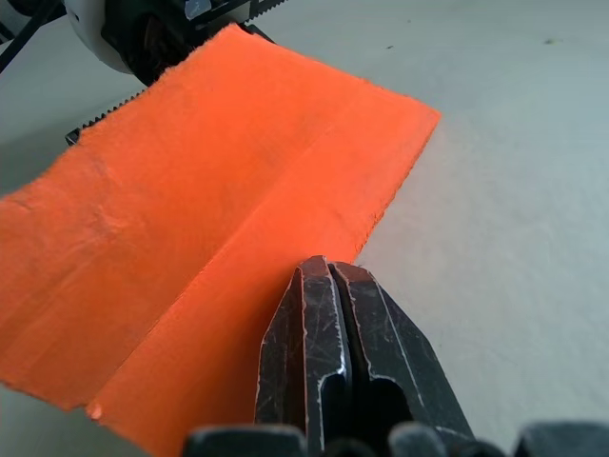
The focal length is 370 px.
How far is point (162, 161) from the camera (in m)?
0.112
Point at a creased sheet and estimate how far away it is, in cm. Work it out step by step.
Position in the image: (219, 191)
Endpoints: (62, 407), (292, 52)
Size in pixels = √((292 − 62)² + (407 − 52)²) = 423 px
True size ≈ 13.2 cm
Depth = focal length × true size ÷ size in pixels = 370 × 13.2 ÷ 423 = 11.5 cm
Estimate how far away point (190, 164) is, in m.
0.114
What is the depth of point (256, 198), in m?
0.115
